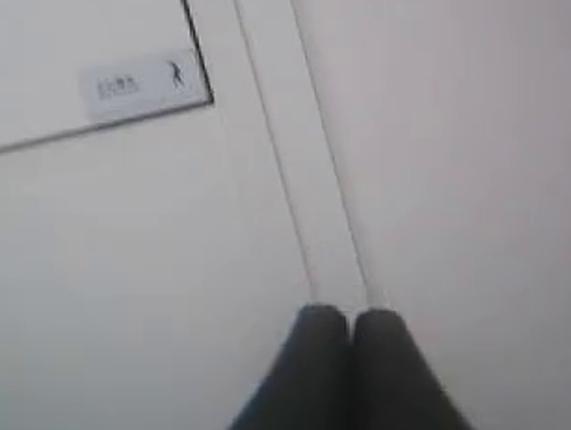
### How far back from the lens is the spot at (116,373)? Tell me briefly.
Estimated at 96.4 centimetres.

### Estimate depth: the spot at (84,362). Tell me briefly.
96.9 centimetres.

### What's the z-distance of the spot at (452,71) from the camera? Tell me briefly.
Estimated at 78.6 centimetres.

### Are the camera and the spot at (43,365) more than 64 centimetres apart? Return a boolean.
True

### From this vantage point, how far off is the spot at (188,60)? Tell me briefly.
Somewhere near 83.6 centimetres.

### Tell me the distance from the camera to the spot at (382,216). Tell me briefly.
Looks like 84.5 centimetres.

